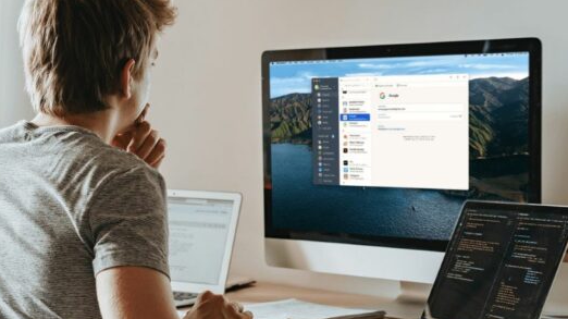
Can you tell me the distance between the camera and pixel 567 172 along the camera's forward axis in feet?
6.40

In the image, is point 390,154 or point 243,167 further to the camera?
point 243,167

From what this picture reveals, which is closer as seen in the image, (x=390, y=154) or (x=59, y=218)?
(x=59, y=218)

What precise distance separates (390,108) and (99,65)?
0.61 m

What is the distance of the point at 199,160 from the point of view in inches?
101

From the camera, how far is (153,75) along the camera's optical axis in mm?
2697

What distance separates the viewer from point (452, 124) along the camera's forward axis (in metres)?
1.84

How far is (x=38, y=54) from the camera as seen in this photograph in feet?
4.99

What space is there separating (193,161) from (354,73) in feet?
2.44

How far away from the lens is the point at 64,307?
134cm

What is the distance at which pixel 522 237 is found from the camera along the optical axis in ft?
5.44

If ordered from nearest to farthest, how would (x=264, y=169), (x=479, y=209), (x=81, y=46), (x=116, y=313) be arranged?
(x=116, y=313) → (x=81, y=46) → (x=479, y=209) → (x=264, y=169)

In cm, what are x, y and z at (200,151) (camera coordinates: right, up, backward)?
(-20, 2, -257)

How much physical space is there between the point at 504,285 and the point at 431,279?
241 millimetres

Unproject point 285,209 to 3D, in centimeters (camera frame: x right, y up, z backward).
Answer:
(0, -10, -208)

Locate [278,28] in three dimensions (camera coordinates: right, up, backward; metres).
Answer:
(-0.01, 0.30, -2.43)

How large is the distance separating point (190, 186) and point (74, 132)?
119cm

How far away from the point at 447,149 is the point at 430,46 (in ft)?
0.60

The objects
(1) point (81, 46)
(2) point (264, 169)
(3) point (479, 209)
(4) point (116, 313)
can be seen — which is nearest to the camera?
(4) point (116, 313)

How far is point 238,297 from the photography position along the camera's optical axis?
6.99 feet

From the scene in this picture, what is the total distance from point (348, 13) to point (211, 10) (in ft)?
1.33

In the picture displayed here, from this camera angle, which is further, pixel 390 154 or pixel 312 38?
pixel 312 38

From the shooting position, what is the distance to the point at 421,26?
7.11 feet
